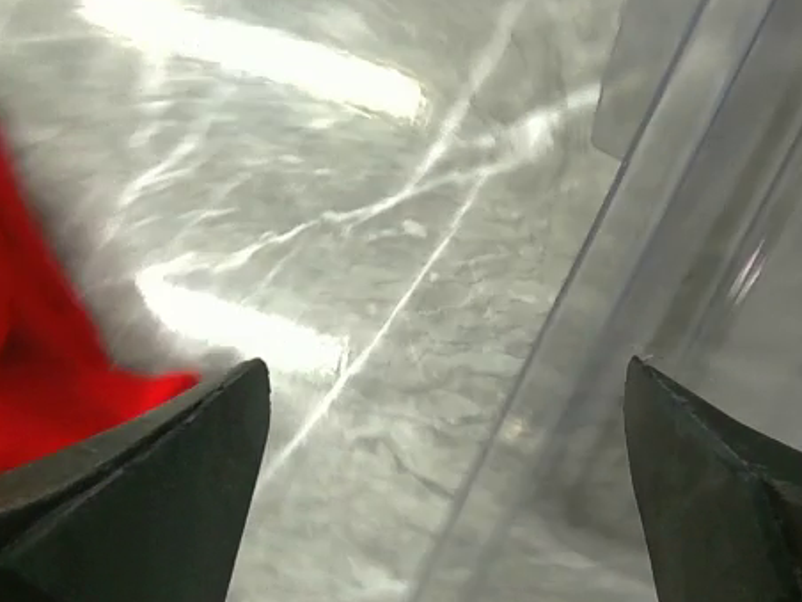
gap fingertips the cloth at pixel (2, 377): 177 millimetres
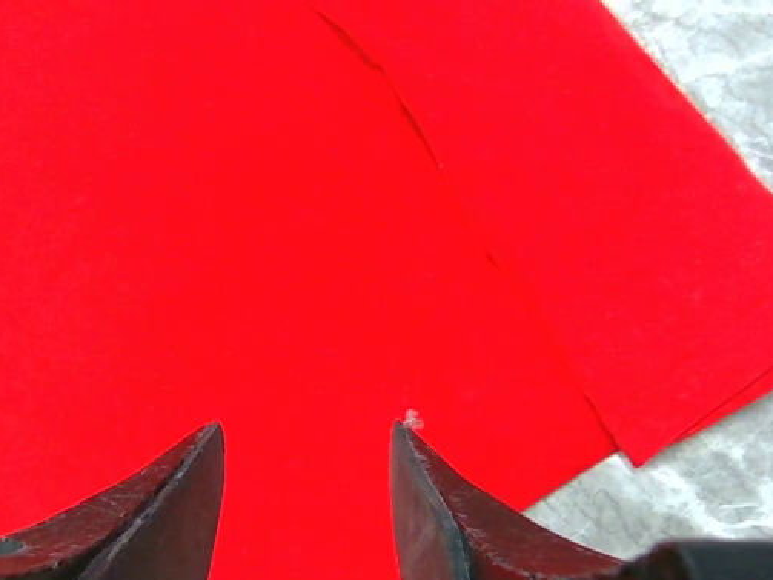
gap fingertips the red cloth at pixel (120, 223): 181 millimetres
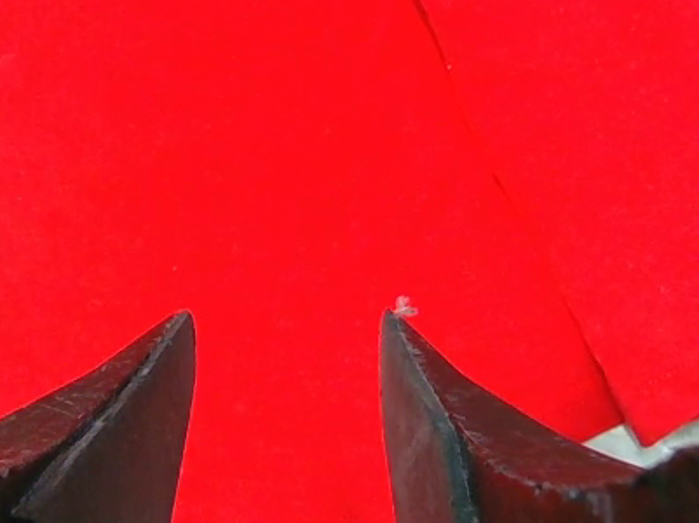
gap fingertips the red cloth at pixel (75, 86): 159 millimetres
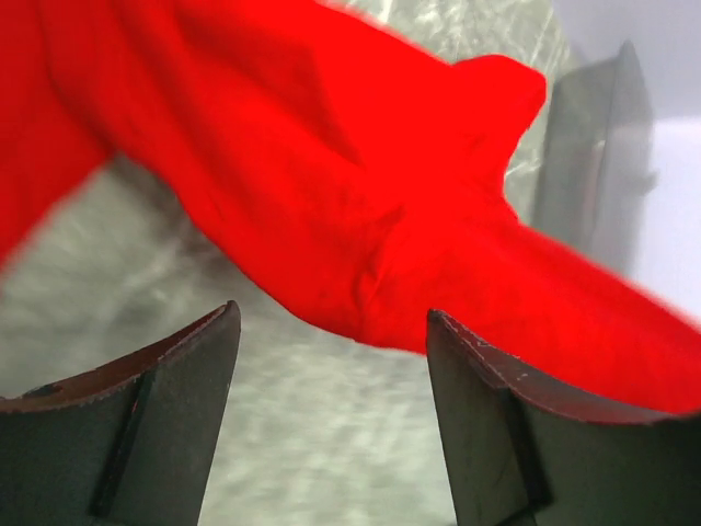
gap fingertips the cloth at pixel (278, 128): 108 millimetres
